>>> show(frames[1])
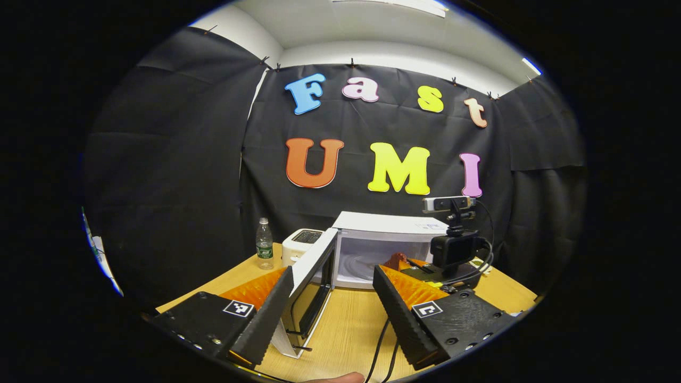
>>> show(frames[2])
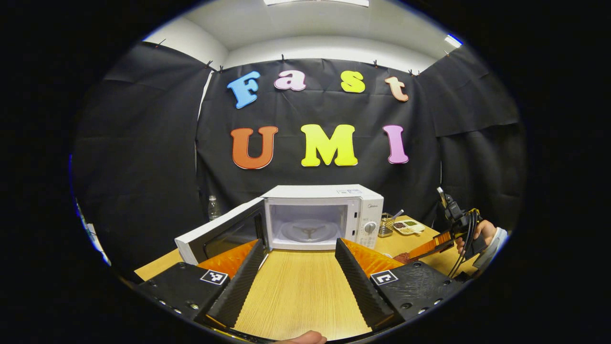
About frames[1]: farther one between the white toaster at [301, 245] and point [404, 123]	Point [404, 123].
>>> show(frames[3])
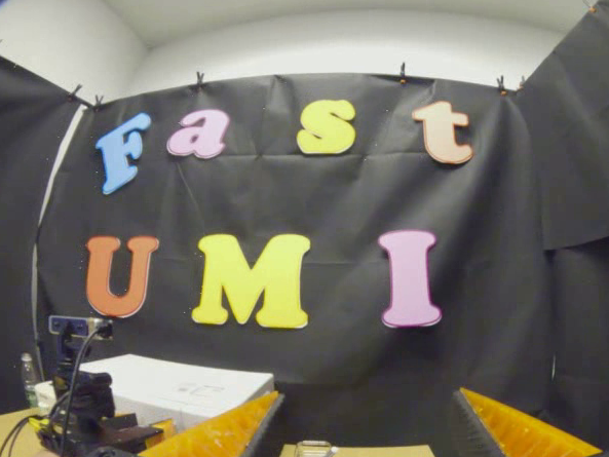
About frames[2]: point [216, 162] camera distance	0.838 metres.
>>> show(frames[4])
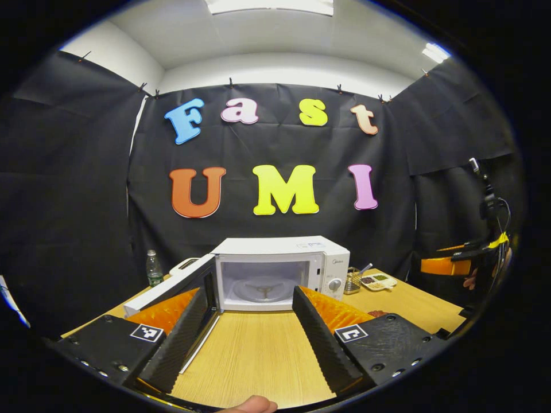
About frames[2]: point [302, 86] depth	0.878 metres.
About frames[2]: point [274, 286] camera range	0.263 metres.
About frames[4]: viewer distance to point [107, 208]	0.605 metres.
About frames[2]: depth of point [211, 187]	0.850 metres.
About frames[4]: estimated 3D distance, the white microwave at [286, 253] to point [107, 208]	0.846 metres.
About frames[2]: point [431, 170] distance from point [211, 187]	1.504 metres.
